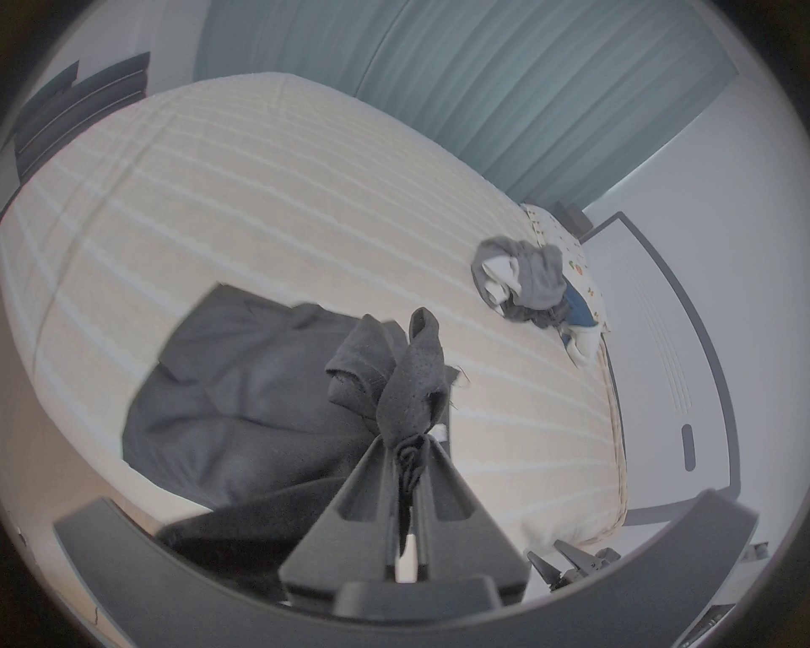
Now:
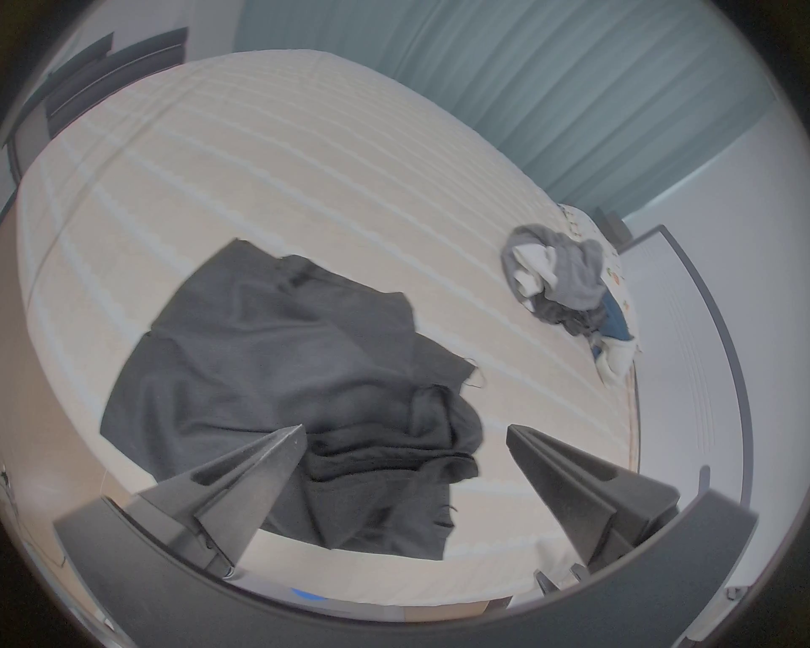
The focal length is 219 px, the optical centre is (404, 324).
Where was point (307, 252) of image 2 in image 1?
[311, 296]
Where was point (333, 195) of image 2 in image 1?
[322, 238]
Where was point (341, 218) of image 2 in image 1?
[333, 259]
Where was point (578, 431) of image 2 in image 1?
[557, 412]
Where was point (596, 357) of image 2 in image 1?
[566, 344]
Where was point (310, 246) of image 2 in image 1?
[312, 289]
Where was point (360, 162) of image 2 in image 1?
[339, 199]
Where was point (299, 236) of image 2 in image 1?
[301, 281]
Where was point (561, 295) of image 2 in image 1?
[526, 299]
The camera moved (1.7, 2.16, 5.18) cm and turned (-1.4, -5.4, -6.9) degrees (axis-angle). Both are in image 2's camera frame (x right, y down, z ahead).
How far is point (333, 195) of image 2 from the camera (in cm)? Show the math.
Match in image 1: (322, 238)
Lens distortion: too large to triangulate
Depth by eye ~ 25.5 cm
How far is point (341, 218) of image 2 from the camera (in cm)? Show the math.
Match in image 1: (333, 259)
Lens distortion: too large to triangulate
Depth by eye ~ 24.9 cm
